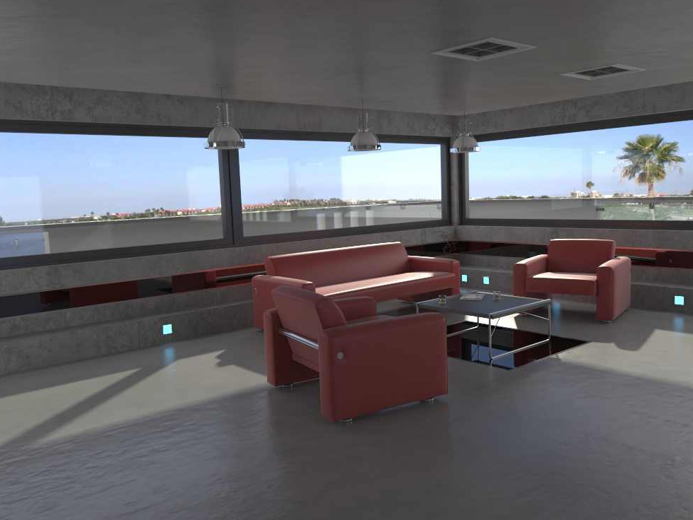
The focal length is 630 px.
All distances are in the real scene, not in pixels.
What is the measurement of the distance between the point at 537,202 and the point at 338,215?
310 cm

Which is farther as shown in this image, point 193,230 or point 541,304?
point 193,230

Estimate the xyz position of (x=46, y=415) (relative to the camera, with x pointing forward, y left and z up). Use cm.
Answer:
(481, 231, -119)

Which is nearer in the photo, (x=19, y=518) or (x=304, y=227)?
(x=19, y=518)

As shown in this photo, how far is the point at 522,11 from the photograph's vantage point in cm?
372

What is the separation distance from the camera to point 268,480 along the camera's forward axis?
3567mm

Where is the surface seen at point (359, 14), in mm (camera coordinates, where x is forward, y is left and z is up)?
(3652, -74, 1428)

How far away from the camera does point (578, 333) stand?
675 cm

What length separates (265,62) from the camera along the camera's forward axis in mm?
4885

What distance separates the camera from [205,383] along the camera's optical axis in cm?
548

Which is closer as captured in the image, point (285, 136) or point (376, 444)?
point (376, 444)

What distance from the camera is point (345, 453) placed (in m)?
3.89

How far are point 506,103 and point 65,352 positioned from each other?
588cm

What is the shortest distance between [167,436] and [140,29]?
265 cm

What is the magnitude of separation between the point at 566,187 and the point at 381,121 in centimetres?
291

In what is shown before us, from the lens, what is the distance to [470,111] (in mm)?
8654

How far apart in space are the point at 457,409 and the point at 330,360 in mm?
1059

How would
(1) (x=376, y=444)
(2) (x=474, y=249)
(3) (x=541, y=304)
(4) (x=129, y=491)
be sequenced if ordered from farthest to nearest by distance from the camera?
(2) (x=474, y=249) > (3) (x=541, y=304) > (1) (x=376, y=444) > (4) (x=129, y=491)

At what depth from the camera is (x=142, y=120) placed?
707cm

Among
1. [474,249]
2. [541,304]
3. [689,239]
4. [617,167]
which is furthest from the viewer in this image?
[474,249]

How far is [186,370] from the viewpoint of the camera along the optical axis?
5901 mm

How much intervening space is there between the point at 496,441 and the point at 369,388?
3.08 ft

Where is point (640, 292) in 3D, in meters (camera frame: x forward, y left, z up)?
(7.98, -3.74, -0.41)
